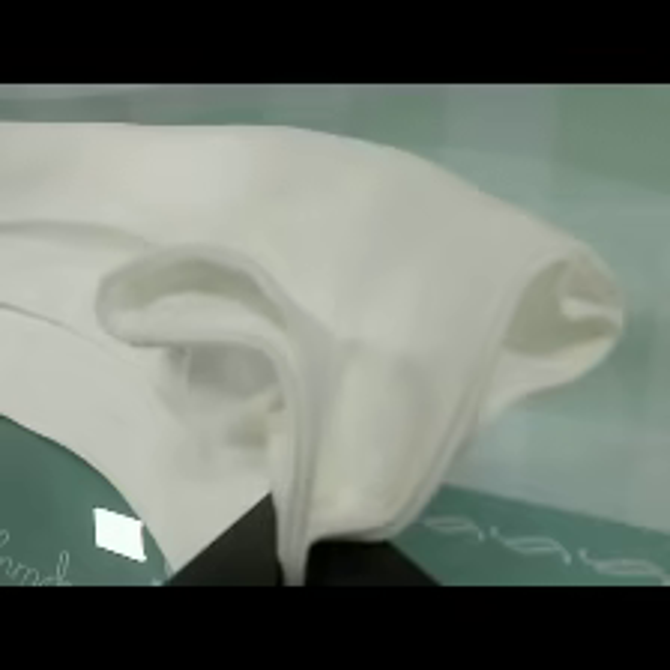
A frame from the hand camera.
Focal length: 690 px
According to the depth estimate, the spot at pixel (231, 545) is 15 centimeters from the camera.
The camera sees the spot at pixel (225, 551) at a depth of 15 centimeters.
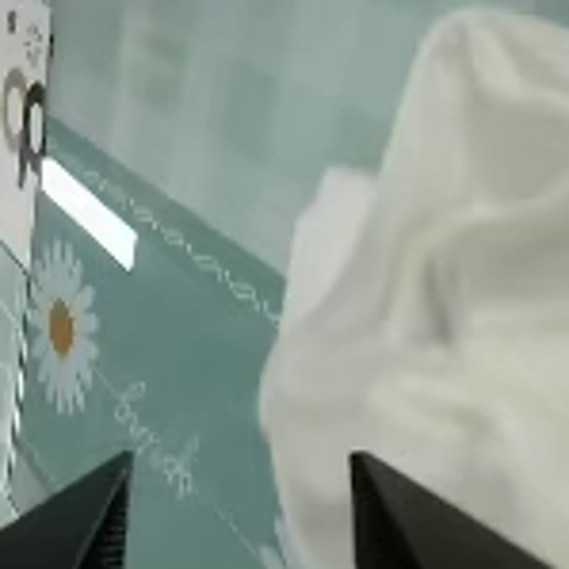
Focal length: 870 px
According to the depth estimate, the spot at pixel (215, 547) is 42 centimeters from the camera.
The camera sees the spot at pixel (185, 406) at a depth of 44 centimeters.
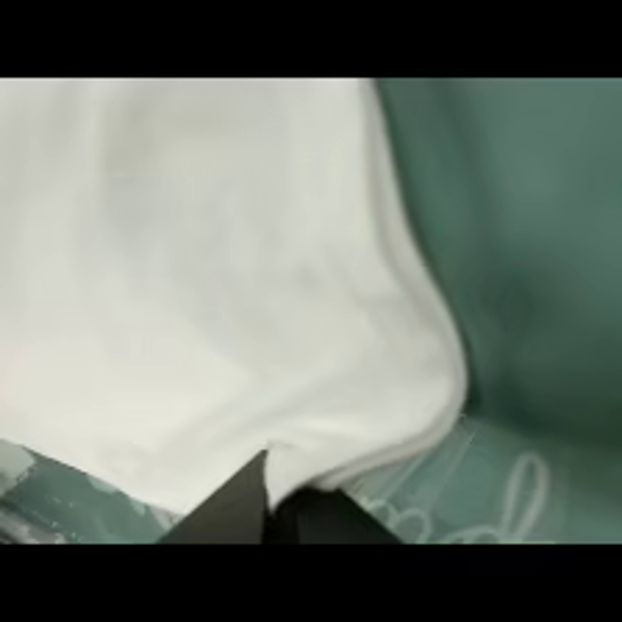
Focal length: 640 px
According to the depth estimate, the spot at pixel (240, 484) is 16 centimeters from the camera.
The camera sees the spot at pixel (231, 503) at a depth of 15 centimeters.
